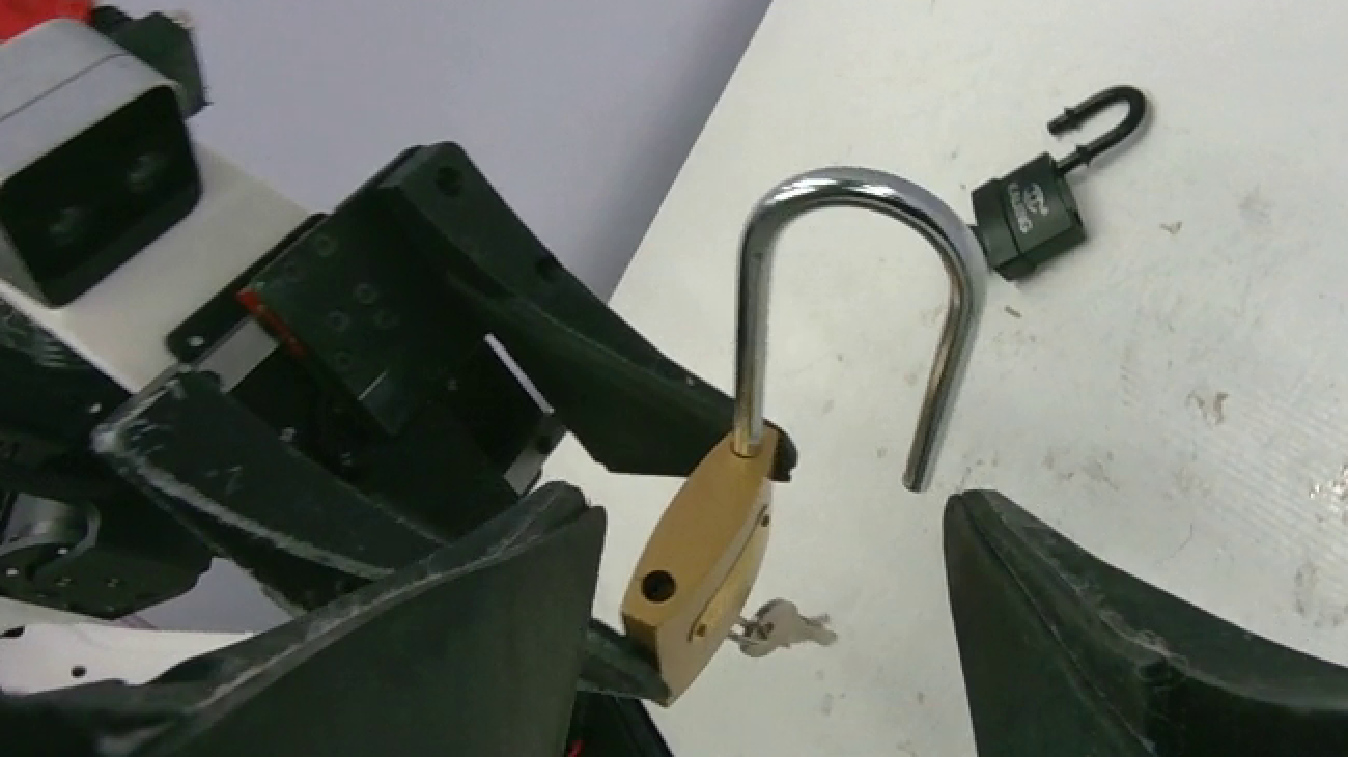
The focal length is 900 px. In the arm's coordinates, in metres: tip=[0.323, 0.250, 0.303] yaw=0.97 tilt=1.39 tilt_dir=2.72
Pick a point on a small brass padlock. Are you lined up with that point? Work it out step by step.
Small brass padlock: at (697, 567)
Where the gripper would land if lowered straight down: (1309, 679)
Offset right in the picture ≈ -0.044 m
Offset up in the picture ≈ 0.001 m
Picture right, in the arm's axes = (cos(yaw), sin(yaw)) = (cos(0.97), sin(0.97)) = (0.565, 0.825)
Picture up, in the arm's axes = (-sin(yaw), cos(yaw)) = (-0.825, 0.565)
Move = offset right · picture right + offset up · picture up = -0.044 · (0.565, 0.825) + 0.001 · (-0.825, 0.565) = (-0.026, -0.036) m
New position = tip + move = (0.323, 0.250) + (-0.026, -0.036) = (0.297, 0.214) m
Length of the move = √((-0.026)² + (-0.036)²) = 0.044 m
Lined up (within 0.02 m)? 0.044 ≥ 0.02, so no
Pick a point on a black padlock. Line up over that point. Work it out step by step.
Black padlock: at (1027, 210)
Where the gripper would land if lowered straight down: (1309, 679)
Offset right in the picture ≈ -0.075 m
Offset up in the picture ≈ 0.243 m
Picture right, in the arm's axes = (cos(yaw), sin(yaw)) = (cos(0.97), sin(0.97)) = (0.565, 0.825)
Picture up, in the arm's axes = (-sin(yaw), cos(yaw)) = (-0.825, 0.565)
Move = offset right · picture right + offset up · picture up = -0.075 · (0.565, 0.825) + 0.243 · (-0.825, 0.565) = (-0.243, 0.075) m
New position = tip + move = (0.323, 0.250) + (-0.243, 0.075) = (0.080, 0.325) m
Length of the move = √((-0.243)² + 0.075²) = 0.254 m
Lined up to begin with (within 0.02 m)? 0.254 ≥ 0.02, so no
